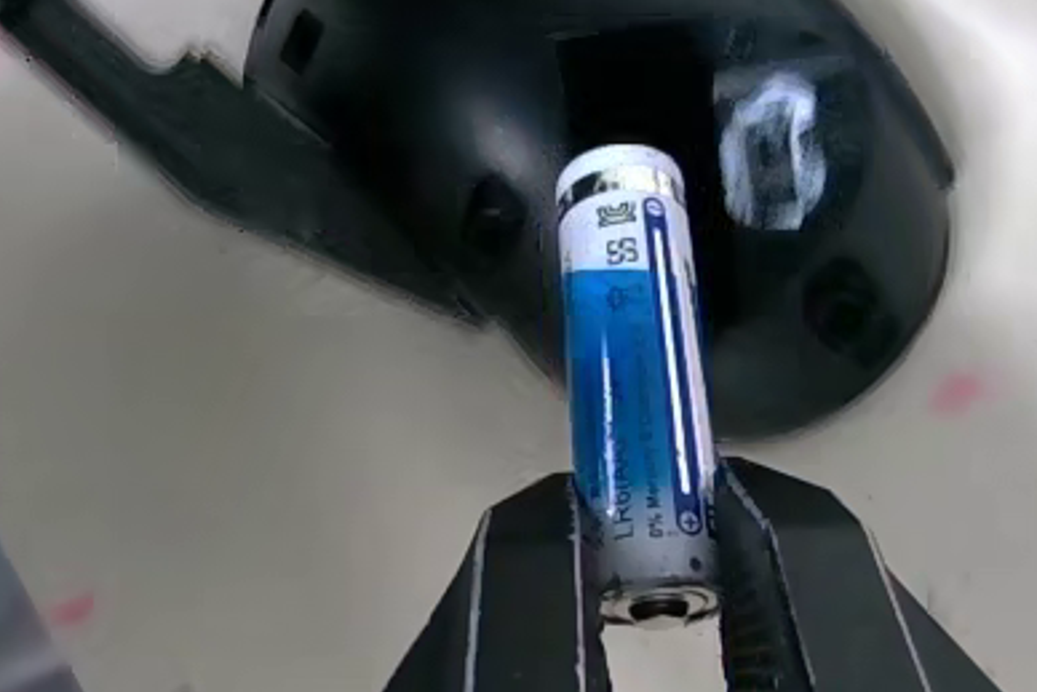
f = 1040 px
Tell me the width of the battery at (x=637, y=370) in the real world. I need it in centimeters. Answer in JSON.
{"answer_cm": 1.3}
What's the range from the camera to the battery at (x=637, y=370), in centimeters? Answer in JSON.
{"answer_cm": 10.0}
